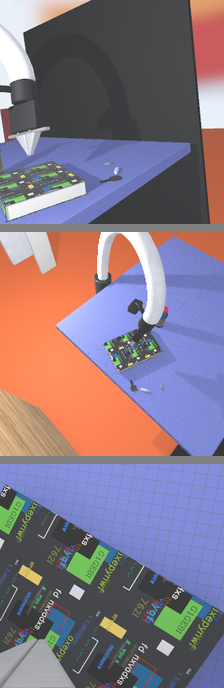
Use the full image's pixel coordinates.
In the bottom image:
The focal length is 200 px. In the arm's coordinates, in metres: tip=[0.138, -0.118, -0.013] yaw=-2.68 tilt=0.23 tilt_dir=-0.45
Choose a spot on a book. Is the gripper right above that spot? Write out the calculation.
Book: at (77, 603)
Going straight down, the gripper lands at: (68, 621)
Gap right in the picture: about 0.008 m
Gap up in the picture: about 0.015 m
Picture right, in the arm's axes = (cos(yaw), sin(yaw)) = (cos(-2.68), sin(-2.68)) = (-0.895, -0.445)
Picture up, in the arm's axes = (-sin(yaw), cos(yaw)) = (0.445, -0.895)
Move = gap right * picture right + gap up * picture up = 0.008 * (-0.895, -0.445) + 0.015 * (0.445, -0.895) = (0.000, -0.017) m
Target = tip + move = (0.138, -0.118) + (0.000, -0.017) = (0.138, -0.135) m
Distance to move = sqrt(0.000^2 + (-0.017)^2) = 0.017 m
Lined up (within 0.02 m)? 0.017 < 0.02, so yes
